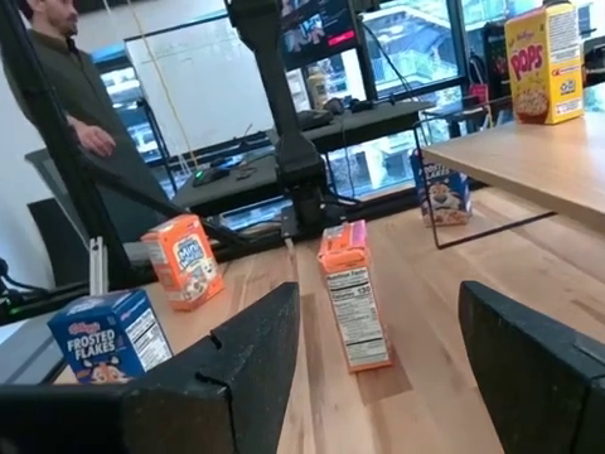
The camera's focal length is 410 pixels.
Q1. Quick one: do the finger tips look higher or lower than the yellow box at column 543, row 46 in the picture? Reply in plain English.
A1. In the picture, the finger tips appear lower than the yellow box at column 543, row 46.

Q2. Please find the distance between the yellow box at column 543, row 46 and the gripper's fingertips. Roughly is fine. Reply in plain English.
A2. The gap between the jaw tips and the yellow box at column 543, row 46 is about 45 cm.

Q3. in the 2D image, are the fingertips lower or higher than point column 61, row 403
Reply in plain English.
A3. The fingertips are higher in the 2D image.

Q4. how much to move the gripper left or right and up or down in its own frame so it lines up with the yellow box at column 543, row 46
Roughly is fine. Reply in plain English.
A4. Aligning the claw with the yellow box at column 543, row 46 in the gripper's own frame takes 20 cm to the right and 9 cm up.

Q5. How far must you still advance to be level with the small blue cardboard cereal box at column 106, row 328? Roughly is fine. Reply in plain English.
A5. For the fingertips to be even with the small blue cardboard cereal box at column 106, row 328, the arm must advance 20 cm.

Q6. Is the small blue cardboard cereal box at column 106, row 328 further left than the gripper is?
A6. Yes.

